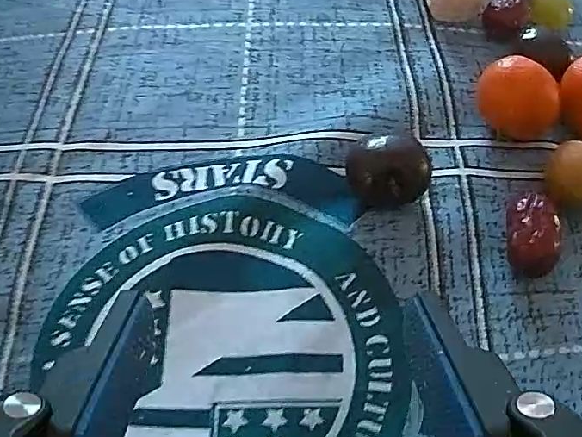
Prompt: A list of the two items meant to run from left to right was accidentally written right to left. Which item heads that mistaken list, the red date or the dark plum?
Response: the red date

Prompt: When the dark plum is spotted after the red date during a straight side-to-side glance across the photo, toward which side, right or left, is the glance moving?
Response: left

